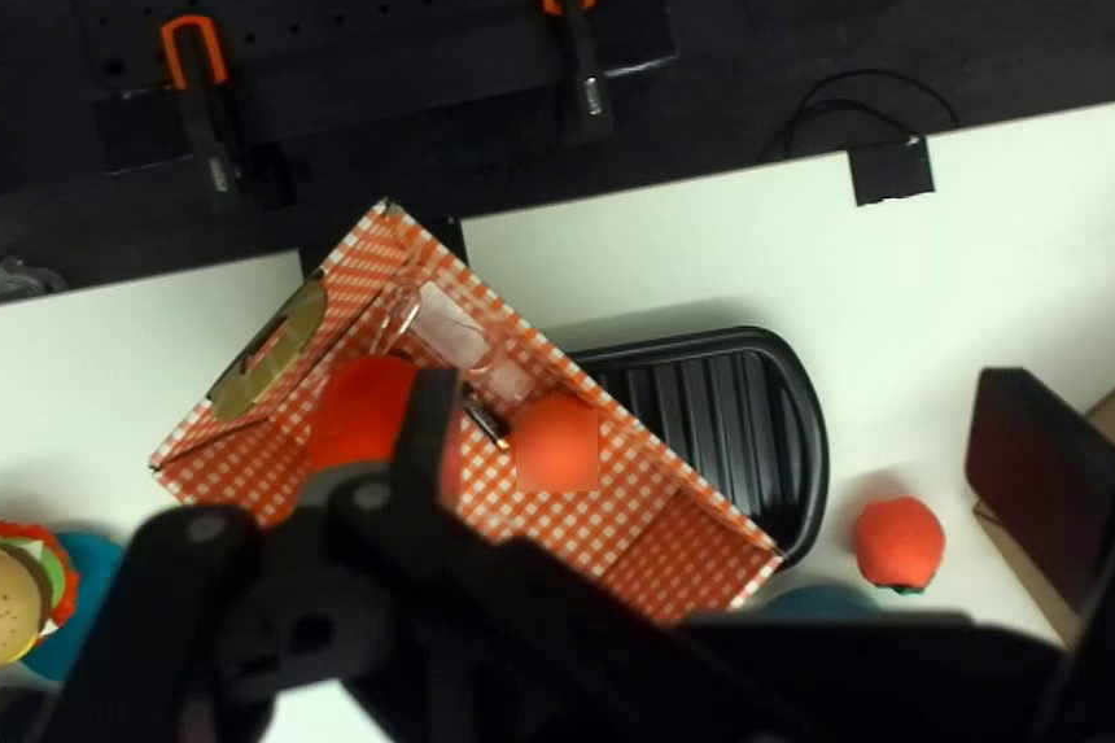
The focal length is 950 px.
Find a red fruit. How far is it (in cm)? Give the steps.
Location: (896, 530)
Endpoints: (899, 498), (899, 590)
Size in pixels = 590 - 498 = 92 px
Physical size ≈ 5.3 cm
Depth = focal length · physical size / size in pixels = 950 · 5.3 / 92 = 54.7 cm
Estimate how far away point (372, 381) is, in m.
0.49
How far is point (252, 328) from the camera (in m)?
0.58
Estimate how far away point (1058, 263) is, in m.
0.59
